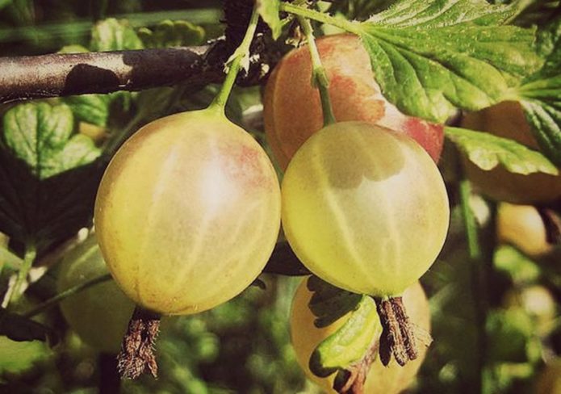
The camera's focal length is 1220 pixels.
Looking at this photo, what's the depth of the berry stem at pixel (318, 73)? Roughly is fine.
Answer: roughly 124 mm
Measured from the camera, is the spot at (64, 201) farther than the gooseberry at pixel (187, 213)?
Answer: yes
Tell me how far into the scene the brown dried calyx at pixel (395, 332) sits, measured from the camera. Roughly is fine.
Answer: roughly 117 mm
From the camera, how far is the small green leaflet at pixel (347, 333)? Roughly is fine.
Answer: roughly 128 mm
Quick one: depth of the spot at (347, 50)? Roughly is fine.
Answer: roughly 138 mm
